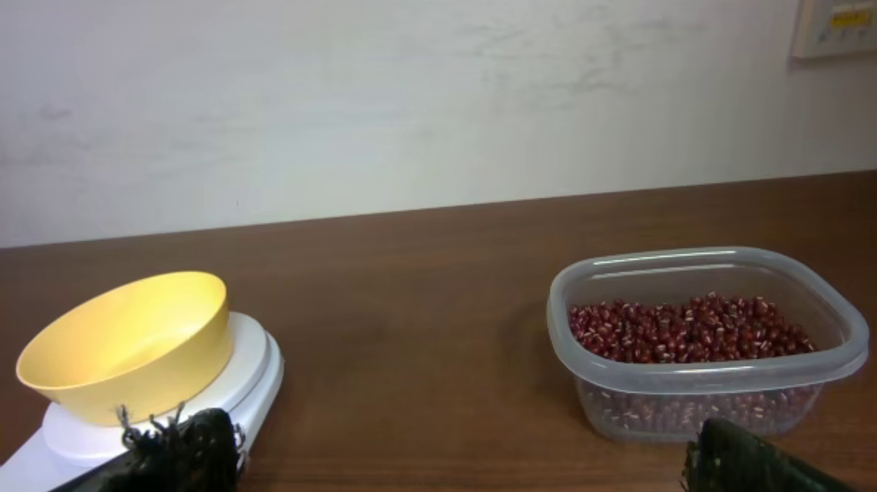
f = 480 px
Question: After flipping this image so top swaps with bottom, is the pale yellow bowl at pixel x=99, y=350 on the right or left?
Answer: left

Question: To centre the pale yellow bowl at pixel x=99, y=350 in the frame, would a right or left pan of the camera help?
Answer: left

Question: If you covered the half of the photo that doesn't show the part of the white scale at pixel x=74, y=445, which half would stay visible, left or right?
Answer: left

